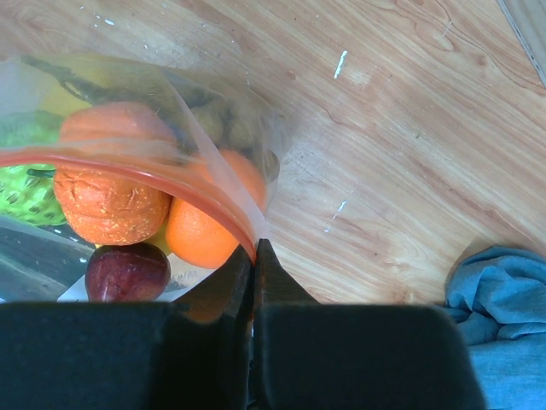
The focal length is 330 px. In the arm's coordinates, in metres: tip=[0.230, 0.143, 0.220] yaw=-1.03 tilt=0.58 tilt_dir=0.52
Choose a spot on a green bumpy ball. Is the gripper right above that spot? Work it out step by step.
Green bumpy ball: pixel (29, 201)
Where the gripper would land: (261, 168)
Gap right in the picture ≈ -0.133 m
Gap up in the picture ≈ 0.008 m (as if seen from straight overhead; perspective puts the point's pixel below the landing spot)
Picture right, in the arm's axes = (cos(yaw), sin(yaw)) = (cos(-1.03), sin(-1.03)) = (0.515, -0.857)
Picture up, in the arm's axes = (-sin(yaw), cos(yaw)) = (0.857, 0.515)
Move = gap right × picture right + gap up × picture up = -0.133 × (0.515, -0.857) + 0.008 × (0.857, 0.515) = (-0.062, 0.118) m
Goal = tip + move = (0.230, 0.143) + (-0.062, 0.118) = (0.168, 0.261) m
Distance to move = √((-0.062)² + 0.118²) = 0.133 m
Lined up (within 0.02 m)? 0.133 ≥ 0.02, so no
